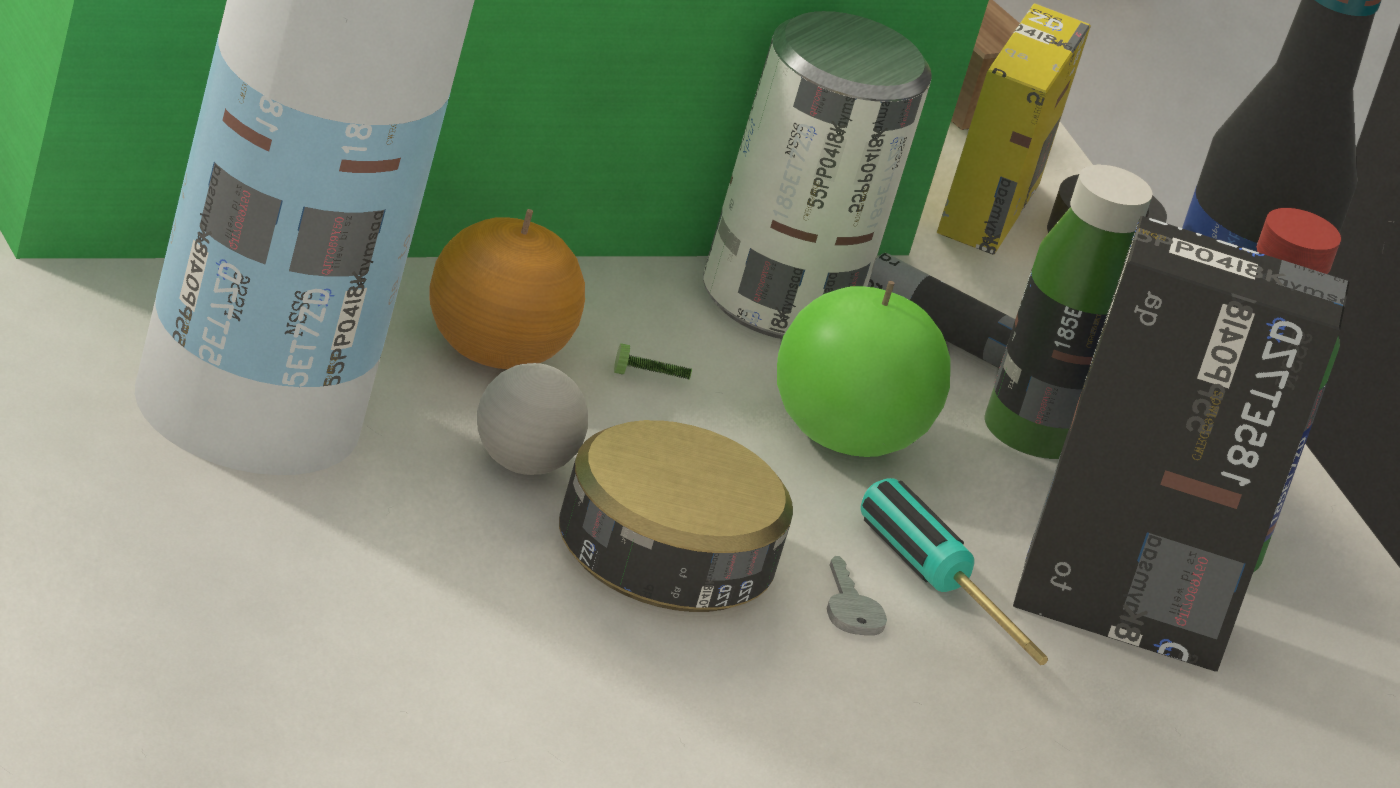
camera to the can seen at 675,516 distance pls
2.25 m
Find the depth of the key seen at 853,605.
2.28 m
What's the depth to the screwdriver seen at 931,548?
2.31 m
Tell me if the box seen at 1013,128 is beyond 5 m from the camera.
no
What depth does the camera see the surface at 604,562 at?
2.25 m
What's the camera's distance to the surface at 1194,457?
2.27 m
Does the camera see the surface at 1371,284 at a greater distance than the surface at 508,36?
yes
